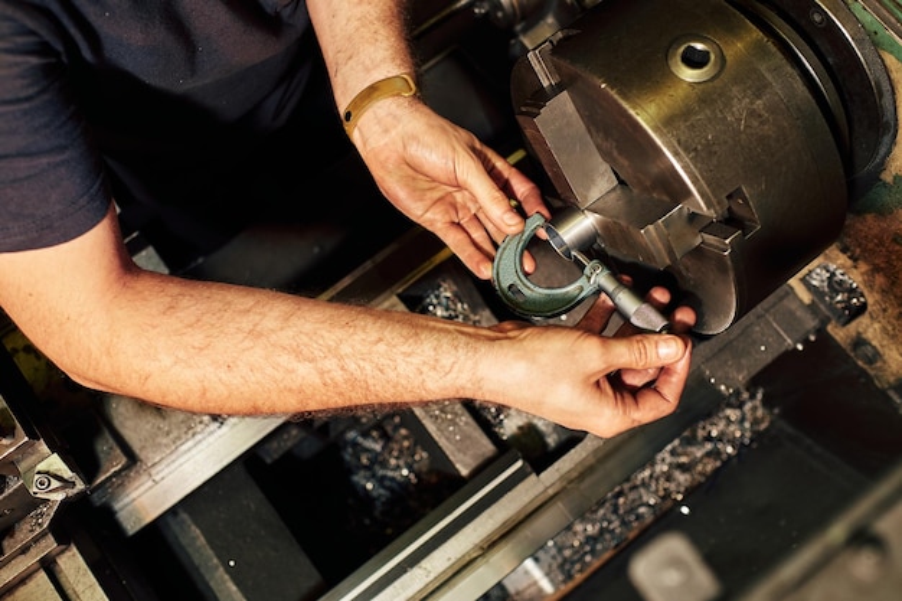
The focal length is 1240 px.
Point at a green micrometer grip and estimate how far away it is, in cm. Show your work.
Pixel: (528, 288)
Edges: (494, 257), (581, 301)
Apparent span = √((581 − 494)² + (301 − 257)²) = 97 px
Actual span ≈ 6.0 cm
Distance = focal length × actual span / apparent span = 1240 × 6.0 / 97 = 76.7 cm
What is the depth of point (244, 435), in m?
0.871
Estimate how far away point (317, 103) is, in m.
0.969
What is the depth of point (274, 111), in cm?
90.0
